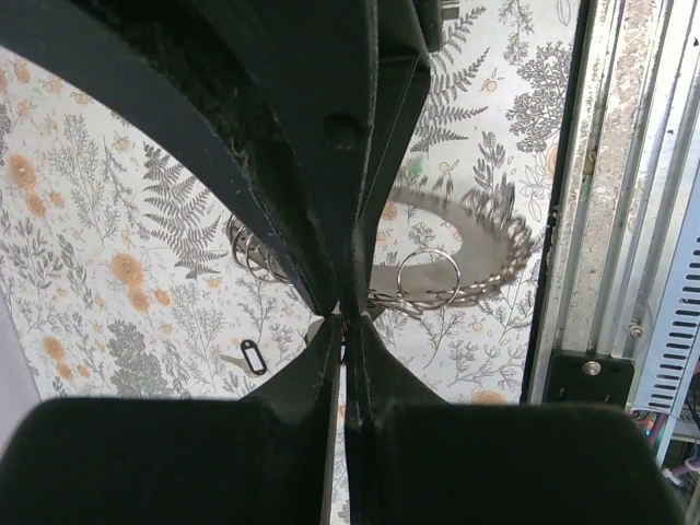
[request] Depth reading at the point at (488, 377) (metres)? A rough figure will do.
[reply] 0.44 meters
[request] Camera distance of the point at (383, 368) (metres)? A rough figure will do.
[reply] 0.09 meters
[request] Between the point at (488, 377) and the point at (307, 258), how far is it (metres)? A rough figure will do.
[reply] 0.37 meters
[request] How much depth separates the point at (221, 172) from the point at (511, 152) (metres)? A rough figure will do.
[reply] 0.26 meters
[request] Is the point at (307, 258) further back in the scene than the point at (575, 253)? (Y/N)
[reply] N
